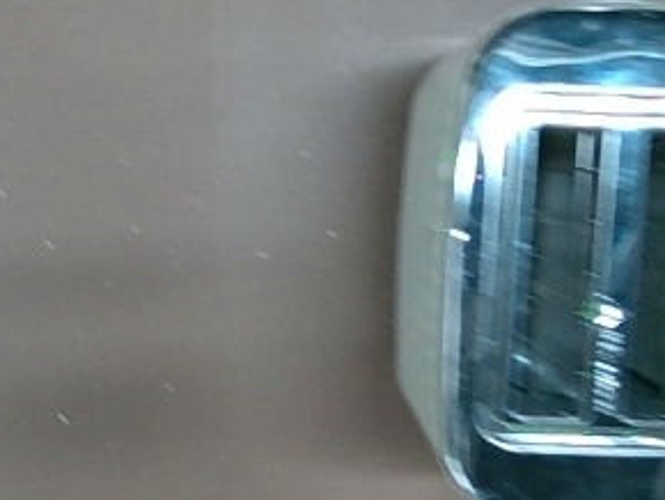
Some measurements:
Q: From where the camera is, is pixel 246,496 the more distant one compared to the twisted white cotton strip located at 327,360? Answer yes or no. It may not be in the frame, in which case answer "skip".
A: skip
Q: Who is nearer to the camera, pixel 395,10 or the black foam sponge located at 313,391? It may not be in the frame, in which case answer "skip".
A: skip
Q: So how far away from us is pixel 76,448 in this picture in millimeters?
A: 594
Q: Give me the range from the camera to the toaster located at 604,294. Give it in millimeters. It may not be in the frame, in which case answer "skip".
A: 421
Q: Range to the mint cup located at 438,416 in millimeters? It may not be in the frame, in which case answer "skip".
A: skip
